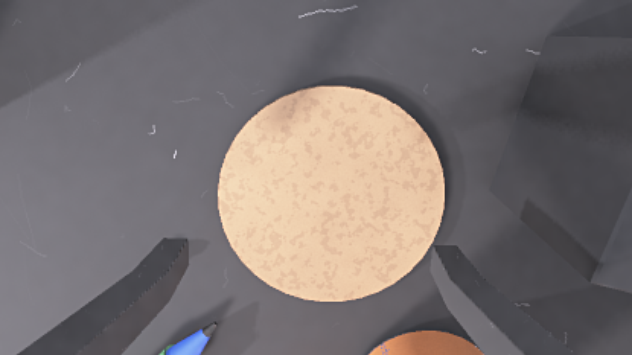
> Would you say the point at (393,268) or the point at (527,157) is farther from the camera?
The point at (393,268)
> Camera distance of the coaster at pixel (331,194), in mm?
193 mm
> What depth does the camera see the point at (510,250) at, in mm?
205 mm
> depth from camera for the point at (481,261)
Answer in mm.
207 mm
